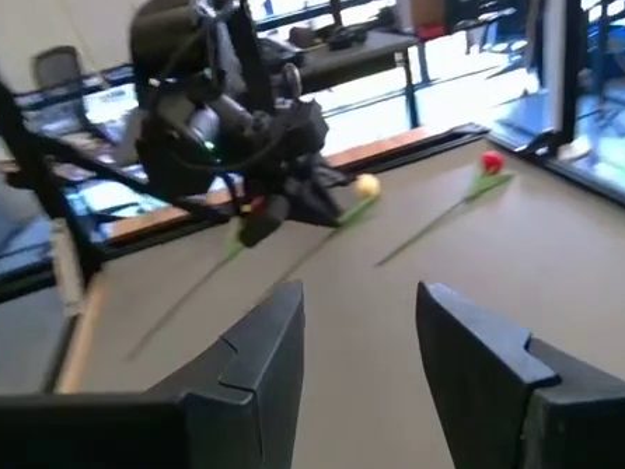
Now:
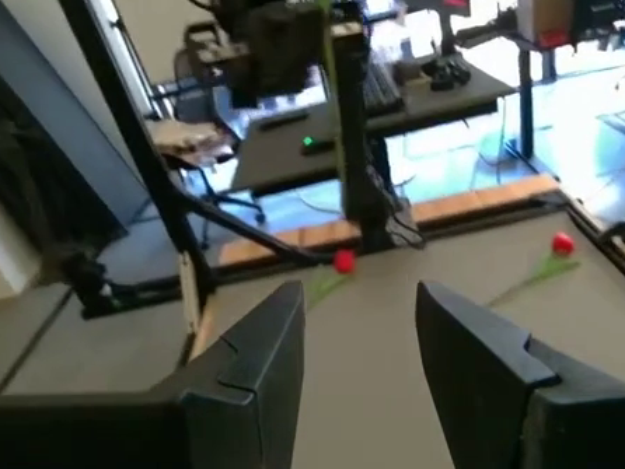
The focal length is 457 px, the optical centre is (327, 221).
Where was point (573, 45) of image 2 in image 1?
[448, 36]
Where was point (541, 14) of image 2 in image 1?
[417, 6]
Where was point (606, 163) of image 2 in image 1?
hidden
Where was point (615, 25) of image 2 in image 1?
[481, 18]
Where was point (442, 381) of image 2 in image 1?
on the gripper
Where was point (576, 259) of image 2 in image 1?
[508, 172]
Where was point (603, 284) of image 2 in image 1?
[540, 189]
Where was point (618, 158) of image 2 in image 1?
hidden
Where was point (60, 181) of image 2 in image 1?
out of view
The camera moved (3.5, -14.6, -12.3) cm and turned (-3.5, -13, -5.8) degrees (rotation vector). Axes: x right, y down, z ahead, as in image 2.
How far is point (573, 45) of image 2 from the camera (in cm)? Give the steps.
Match in image 1: (448, 36)
Lens distortion: small
Corrected for the turn = (448, 36) rotated by (3.5, 13, 5.8) degrees = (597, 3)
Parallax in y = 3 - 45 = -42 px
Pixels from centre = 3 - 221 = -218 px
Depth = (focal length · move down - pixels from centre · move ahead) / parallax = (457 · (-14.6) - (-218) · (-12.3)) / (-42) = (-6672.2 - 2681.4) / (-42) = -9353.6 / (-42) = 222.7 cm
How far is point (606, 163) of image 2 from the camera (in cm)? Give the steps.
Match in image 1: hidden, so can't triangulate
Depth ≈ 266.5 cm
